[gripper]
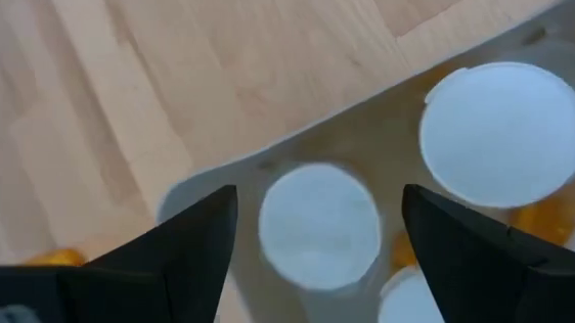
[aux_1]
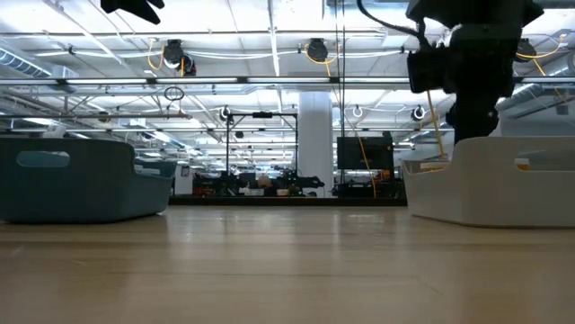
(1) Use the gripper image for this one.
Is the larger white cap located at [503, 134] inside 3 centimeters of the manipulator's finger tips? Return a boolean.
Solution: False
